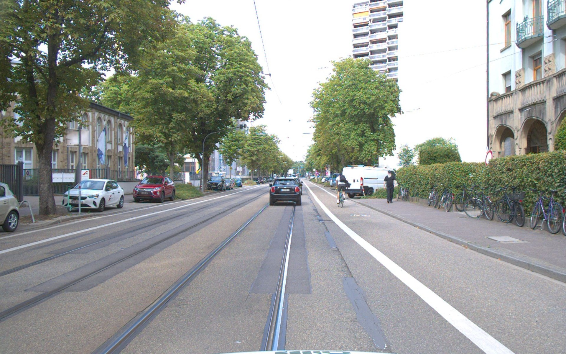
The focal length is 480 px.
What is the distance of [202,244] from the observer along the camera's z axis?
427 inches

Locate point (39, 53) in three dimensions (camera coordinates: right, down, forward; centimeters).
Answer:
(-861, -400, 1655)

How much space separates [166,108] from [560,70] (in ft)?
81.4

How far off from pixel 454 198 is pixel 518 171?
5.30 meters

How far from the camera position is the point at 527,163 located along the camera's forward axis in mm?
13445

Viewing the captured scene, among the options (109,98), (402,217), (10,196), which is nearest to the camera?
(10,196)

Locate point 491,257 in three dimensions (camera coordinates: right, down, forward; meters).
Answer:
(3.88, 1.52, 9.07)

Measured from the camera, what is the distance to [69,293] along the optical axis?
21.1 ft

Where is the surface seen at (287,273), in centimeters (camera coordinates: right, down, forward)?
(-1, 152, 765)

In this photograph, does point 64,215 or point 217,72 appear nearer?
point 64,215

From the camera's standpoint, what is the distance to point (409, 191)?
27908 mm

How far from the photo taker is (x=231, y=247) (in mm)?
10391

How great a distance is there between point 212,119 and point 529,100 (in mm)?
32297

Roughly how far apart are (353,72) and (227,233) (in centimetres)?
3489

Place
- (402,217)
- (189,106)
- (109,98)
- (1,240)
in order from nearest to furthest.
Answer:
(1,240) → (402,217) → (189,106) → (109,98)

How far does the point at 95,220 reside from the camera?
18.1m

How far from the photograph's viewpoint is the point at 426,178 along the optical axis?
24.0 metres

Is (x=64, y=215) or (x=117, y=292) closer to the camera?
(x=117, y=292)

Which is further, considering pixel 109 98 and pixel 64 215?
pixel 109 98

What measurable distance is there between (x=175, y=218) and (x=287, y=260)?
9.72 meters

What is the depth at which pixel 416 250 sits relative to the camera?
9846 mm

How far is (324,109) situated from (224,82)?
57.6 feet

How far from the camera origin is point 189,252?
9.75 meters
